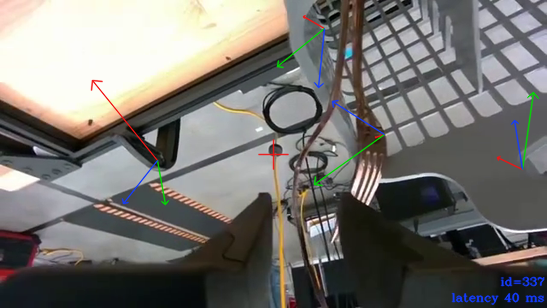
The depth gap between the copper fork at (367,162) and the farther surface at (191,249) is 129.6 inches.
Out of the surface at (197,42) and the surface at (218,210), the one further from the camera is the surface at (218,210).
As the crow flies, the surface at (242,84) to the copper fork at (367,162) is 7.1 inches.
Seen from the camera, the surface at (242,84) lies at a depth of 10.9 inches.
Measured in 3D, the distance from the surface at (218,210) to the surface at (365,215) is 104.4 inches.
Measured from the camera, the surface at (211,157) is 74.3 inches away.
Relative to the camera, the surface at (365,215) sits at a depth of 3.3 inches.
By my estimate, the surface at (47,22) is 8.5 inches from the camera.
